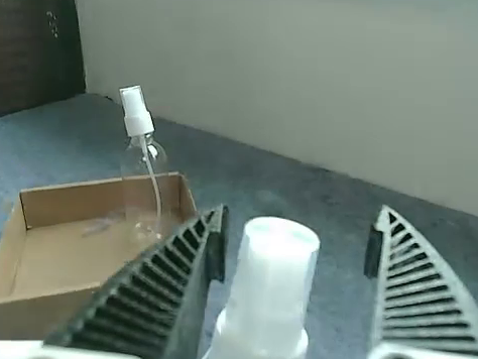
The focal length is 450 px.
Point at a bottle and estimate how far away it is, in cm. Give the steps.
Location: (144, 162)
Endpoints: (121, 167), (166, 163)
Size in pixels = √((166 − 121)² + (167 − 163)²) = 45 px
True size ≈ 3.9 cm
Depth = focal length × true size ÷ size in pixels = 450 × 3.9 ÷ 45 = 39.0 cm
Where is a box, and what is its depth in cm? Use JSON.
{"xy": [56, 251], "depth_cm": 41.2}
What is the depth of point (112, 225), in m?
0.45
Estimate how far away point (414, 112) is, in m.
0.49
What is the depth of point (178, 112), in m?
0.70
